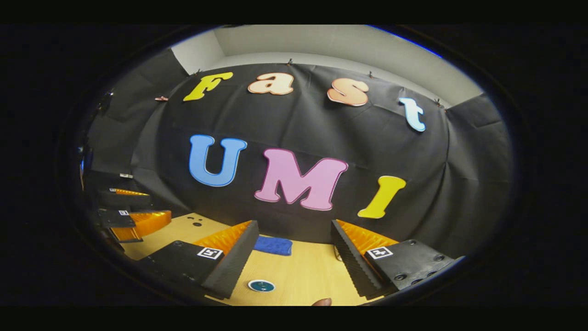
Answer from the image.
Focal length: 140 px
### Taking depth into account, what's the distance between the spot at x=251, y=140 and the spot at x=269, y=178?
Looks like 20.3 centimeters.

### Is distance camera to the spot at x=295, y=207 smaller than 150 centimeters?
yes

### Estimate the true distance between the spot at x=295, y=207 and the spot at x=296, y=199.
About 4.6 centimeters apart.

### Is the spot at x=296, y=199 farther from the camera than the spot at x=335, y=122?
yes

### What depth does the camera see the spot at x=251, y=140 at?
56.9 centimeters from the camera.

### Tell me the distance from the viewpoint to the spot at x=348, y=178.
58.2 centimeters.

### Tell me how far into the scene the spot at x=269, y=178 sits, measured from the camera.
59.8 centimeters from the camera.

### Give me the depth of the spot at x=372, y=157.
I'd say 54.3 centimeters.

